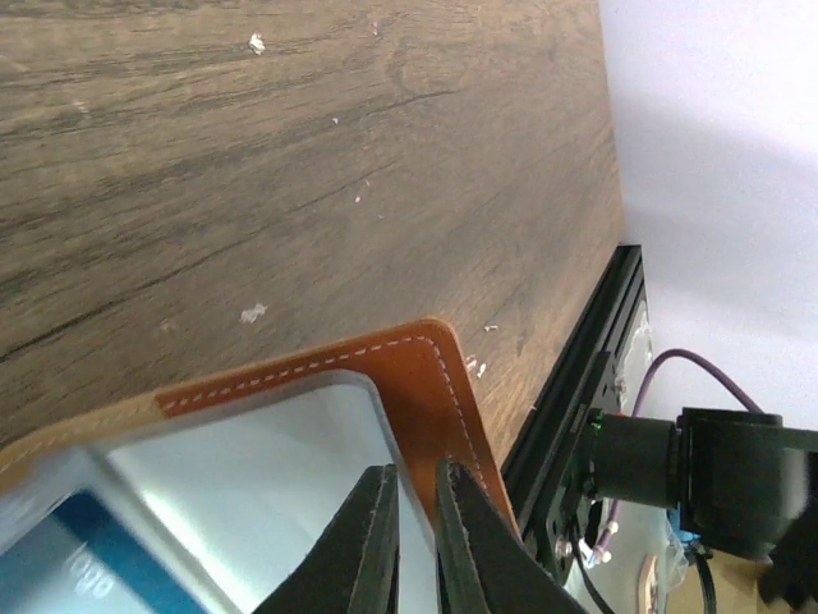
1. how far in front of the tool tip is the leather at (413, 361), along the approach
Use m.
0.013
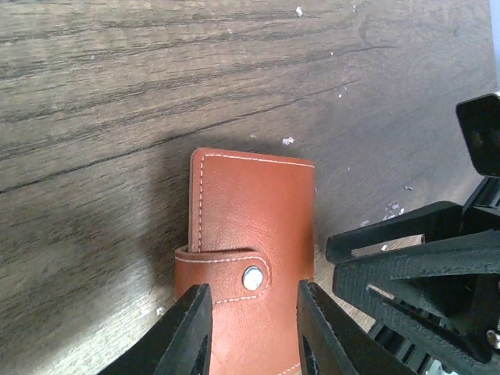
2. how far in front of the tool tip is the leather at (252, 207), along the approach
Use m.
0.042
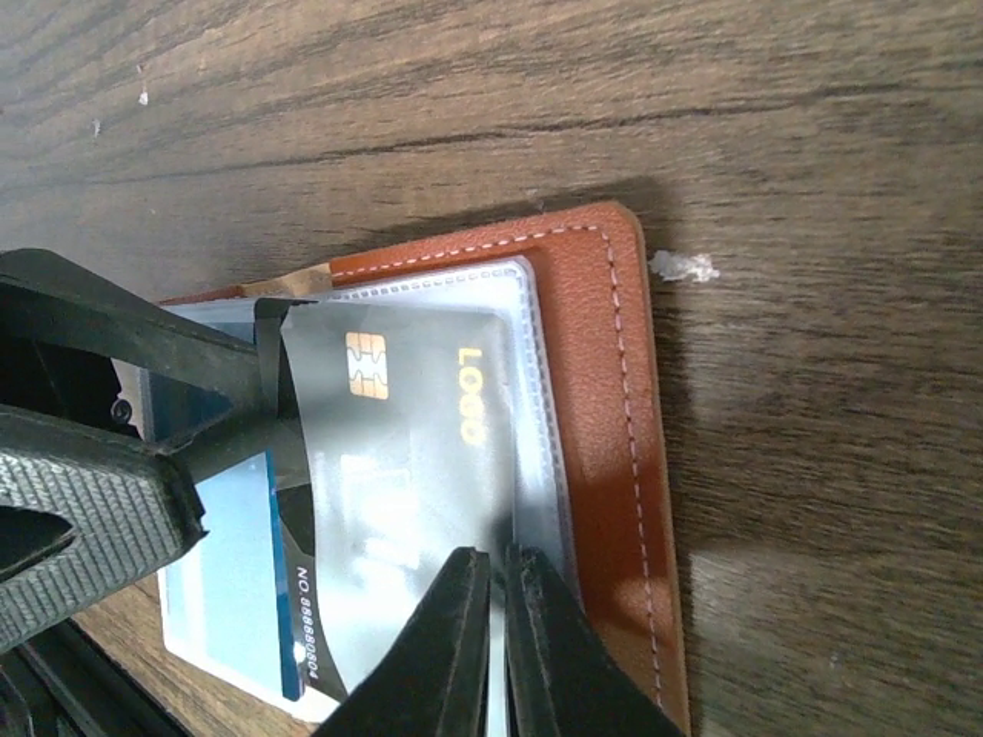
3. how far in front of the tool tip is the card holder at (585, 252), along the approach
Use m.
0.008
